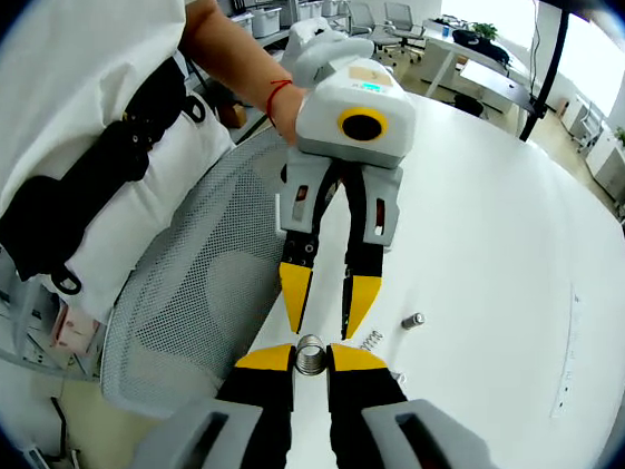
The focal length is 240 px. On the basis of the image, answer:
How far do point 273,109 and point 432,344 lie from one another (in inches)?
13.58

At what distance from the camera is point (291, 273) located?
154 millimetres

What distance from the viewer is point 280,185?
0.340 meters

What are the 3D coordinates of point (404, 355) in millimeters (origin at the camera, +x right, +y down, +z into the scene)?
(123, 161, 267)

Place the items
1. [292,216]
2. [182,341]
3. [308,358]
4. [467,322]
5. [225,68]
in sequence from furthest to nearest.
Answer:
[467,322] → [182,341] → [225,68] → [292,216] → [308,358]

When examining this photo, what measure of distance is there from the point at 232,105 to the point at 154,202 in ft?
5.296

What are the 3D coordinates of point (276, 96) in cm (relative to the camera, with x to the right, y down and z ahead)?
(-3.4, -13.3, 19.8)

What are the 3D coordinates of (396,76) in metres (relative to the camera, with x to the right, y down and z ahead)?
(1.019, -1.935, 2.279)

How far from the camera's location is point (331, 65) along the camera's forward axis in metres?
0.118

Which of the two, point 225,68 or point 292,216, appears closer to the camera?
point 292,216

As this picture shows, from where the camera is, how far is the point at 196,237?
0.267m

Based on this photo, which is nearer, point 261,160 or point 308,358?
point 308,358

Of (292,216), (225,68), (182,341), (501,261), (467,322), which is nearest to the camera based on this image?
(292,216)

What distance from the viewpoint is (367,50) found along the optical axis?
122mm

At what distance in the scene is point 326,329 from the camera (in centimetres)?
29.6

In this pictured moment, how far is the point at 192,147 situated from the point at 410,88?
8.928 feet

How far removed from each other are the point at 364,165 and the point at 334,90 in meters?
0.070

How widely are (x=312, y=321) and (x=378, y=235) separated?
189mm

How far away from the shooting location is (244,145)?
289mm

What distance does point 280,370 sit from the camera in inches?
3.13

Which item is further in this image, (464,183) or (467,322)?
(464,183)

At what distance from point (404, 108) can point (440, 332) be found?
29.4 centimetres

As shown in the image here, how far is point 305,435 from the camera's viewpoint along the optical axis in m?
0.223
